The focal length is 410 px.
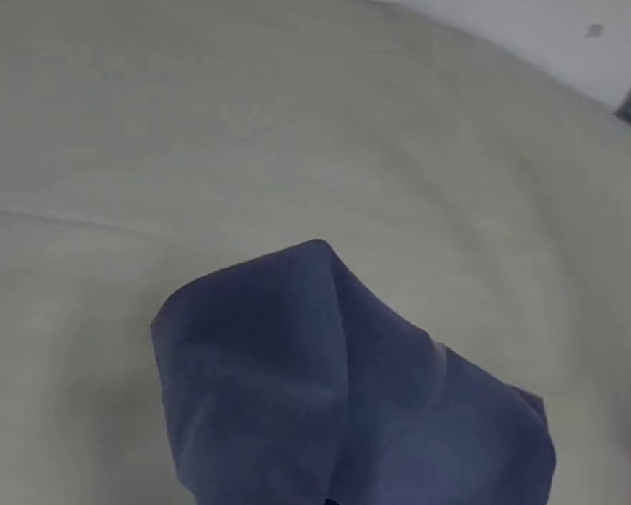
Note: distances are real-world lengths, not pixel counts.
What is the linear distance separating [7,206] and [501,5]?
3.518 ft

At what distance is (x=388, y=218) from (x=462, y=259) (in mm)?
65

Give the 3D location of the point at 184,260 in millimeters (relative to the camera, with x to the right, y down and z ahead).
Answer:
(-79, 4, 240)

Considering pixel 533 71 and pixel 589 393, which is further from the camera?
pixel 533 71

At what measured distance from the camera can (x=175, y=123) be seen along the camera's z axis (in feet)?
1.053

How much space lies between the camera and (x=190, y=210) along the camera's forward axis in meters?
0.266

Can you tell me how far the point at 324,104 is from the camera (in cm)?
39.6

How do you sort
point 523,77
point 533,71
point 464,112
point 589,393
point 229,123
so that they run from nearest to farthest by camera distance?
point 589,393 → point 229,123 → point 464,112 → point 523,77 → point 533,71

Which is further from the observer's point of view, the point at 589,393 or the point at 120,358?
the point at 589,393

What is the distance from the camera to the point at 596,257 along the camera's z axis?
38.5 cm

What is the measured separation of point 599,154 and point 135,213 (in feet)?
2.384

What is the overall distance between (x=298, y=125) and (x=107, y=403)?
277 millimetres

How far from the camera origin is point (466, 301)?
0.926 feet

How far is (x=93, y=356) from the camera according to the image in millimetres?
189

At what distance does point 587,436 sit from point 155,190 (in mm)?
357

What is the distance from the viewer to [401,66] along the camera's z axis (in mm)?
531

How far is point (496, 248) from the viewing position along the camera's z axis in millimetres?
329

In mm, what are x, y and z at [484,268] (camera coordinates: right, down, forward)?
(134, 9, 309)

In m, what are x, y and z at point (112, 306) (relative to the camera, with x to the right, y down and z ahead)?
(-0.113, 0.028, 0.209)

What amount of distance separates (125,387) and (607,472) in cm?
33.4

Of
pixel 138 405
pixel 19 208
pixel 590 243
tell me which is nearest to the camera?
pixel 138 405

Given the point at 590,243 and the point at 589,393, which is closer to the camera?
the point at 589,393

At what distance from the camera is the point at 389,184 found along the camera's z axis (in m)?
0.338
